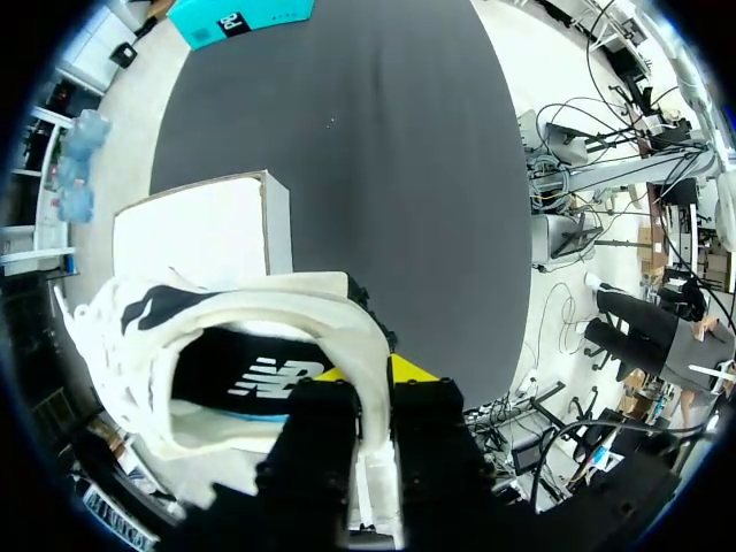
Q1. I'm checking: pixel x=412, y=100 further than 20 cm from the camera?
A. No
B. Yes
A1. B

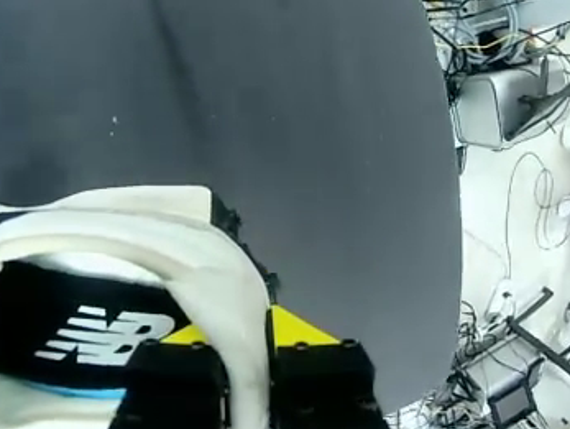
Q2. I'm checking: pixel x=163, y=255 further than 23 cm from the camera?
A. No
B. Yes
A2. A

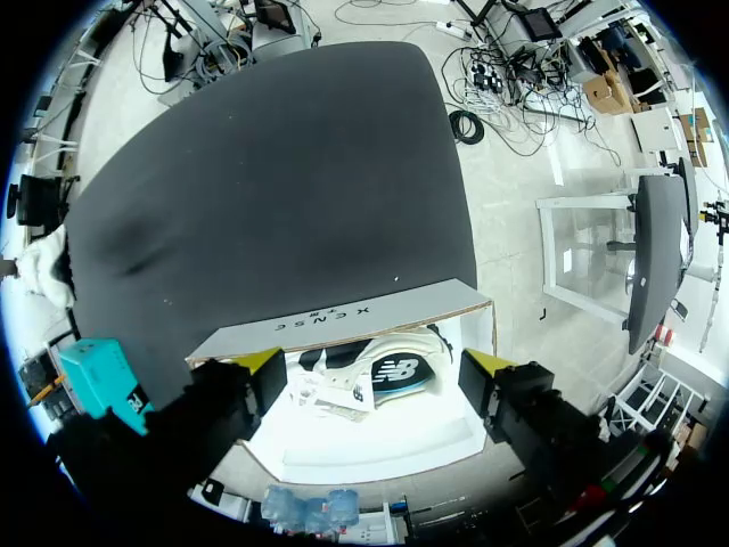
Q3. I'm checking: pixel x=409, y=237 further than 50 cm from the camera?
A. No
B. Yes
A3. A

